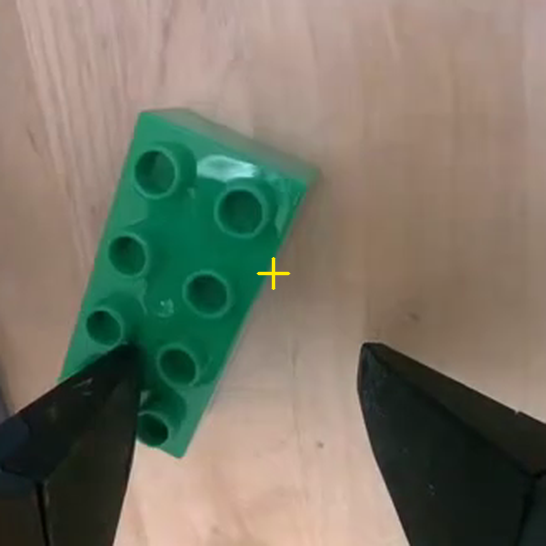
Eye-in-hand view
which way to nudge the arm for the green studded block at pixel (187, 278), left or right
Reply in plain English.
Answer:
Left, judging by the image.
